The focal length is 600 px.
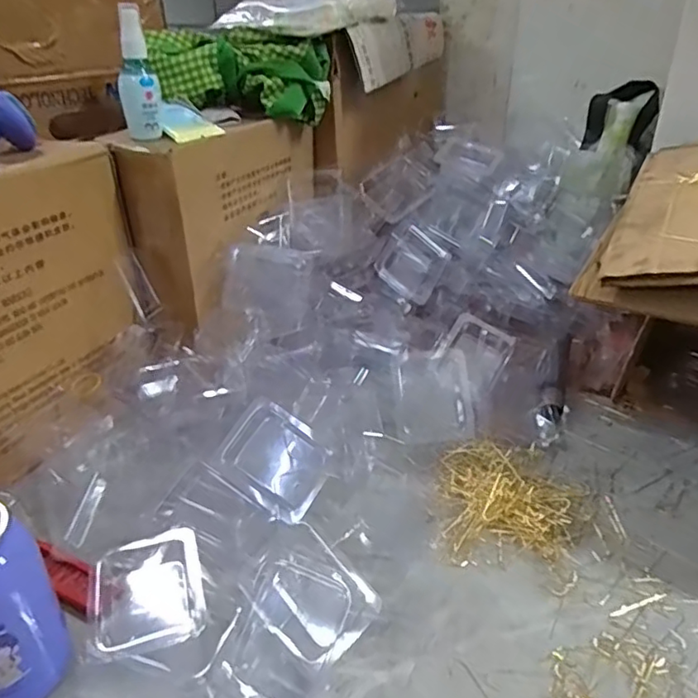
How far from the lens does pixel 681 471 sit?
582 mm

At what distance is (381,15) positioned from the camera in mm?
796

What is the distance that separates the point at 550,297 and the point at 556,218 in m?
0.126

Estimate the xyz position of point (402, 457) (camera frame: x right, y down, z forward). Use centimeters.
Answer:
(5.3, 10.8, 59.0)

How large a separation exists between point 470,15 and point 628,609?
0.923m

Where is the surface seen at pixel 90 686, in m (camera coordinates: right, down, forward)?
(-0.172, 0.224, 0.396)

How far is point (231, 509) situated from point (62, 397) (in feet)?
0.734

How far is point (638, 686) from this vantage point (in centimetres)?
39.5

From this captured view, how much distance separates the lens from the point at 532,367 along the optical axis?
2.346 ft

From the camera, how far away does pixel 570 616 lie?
1.441ft

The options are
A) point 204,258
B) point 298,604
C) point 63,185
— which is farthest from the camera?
point 204,258

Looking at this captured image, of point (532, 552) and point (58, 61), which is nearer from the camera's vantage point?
point (532, 552)

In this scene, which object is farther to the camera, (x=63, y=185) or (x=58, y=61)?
(x=58, y=61)

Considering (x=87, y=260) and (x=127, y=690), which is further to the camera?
(x=87, y=260)

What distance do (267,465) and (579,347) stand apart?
38.6 cm

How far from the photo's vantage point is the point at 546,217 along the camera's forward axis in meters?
0.796

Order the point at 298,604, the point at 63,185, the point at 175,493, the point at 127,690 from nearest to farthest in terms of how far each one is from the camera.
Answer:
the point at 127,690, the point at 298,604, the point at 175,493, the point at 63,185

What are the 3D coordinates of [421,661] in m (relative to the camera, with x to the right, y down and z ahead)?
(0.050, 0.215, 0.411)

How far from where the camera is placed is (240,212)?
2.294ft

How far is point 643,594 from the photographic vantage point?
0.457m

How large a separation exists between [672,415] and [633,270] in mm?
264

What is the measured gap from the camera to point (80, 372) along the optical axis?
0.623 m

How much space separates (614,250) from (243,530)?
0.398 meters
